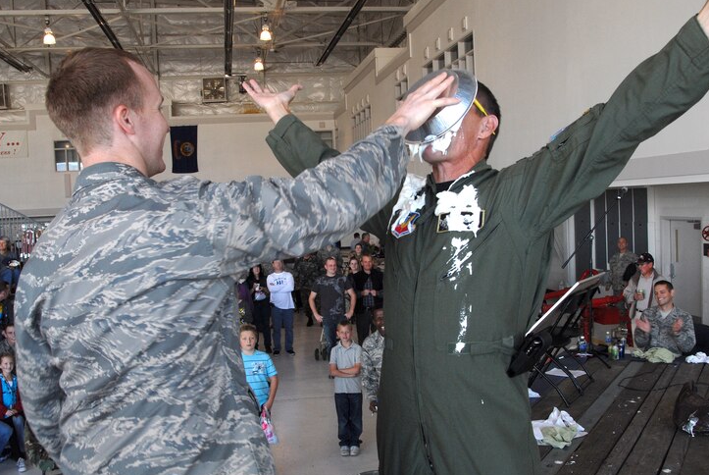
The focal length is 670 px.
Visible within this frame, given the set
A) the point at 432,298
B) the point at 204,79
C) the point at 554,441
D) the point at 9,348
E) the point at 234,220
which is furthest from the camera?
the point at 204,79

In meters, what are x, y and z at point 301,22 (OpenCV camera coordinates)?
(-2.10, -8.52, 26.66)

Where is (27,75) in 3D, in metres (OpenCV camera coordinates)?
(-13.16, -6.54, 27.05)

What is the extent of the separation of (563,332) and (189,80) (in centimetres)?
2442

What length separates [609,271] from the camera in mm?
10338

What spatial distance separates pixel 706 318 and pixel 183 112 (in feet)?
74.5

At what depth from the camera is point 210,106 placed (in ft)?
92.5

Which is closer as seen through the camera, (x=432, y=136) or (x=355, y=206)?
(x=355, y=206)

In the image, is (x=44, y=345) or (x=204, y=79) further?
(x=204, y=79)

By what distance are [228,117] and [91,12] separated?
961cm

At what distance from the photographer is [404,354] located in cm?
206

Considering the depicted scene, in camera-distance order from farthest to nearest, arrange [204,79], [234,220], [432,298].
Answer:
[204,79]
[432,298]
[234,220]

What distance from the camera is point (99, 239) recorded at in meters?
1.39

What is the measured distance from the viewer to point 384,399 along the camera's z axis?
7.06 feet

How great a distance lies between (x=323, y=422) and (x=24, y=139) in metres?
22.9

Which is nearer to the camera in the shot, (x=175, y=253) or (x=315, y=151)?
(x=175, y=253)

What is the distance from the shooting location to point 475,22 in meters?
12.9

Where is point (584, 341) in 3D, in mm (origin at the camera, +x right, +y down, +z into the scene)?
(2911, 1307, 8555)

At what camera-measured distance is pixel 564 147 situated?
1.85m

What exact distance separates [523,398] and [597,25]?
26.6 feet

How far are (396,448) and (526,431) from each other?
1.28ft

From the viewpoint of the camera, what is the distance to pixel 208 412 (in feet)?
4.78

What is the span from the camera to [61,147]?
26.6 metres
